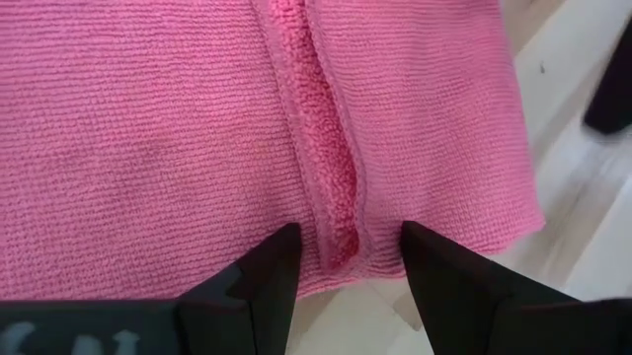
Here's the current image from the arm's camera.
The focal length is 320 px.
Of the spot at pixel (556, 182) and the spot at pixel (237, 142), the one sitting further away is the spot at pixel (556, 182).
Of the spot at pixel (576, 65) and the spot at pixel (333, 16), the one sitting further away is the spot at pixel (576, 65).
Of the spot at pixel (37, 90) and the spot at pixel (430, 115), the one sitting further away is the spot at pixel (430, 115).
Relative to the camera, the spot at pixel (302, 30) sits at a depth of 0.110 m.
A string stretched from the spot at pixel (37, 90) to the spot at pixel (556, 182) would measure 0.200 m.
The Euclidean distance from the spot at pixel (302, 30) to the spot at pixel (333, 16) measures 0.012 m.
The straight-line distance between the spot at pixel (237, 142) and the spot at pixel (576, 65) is 0.171 m.
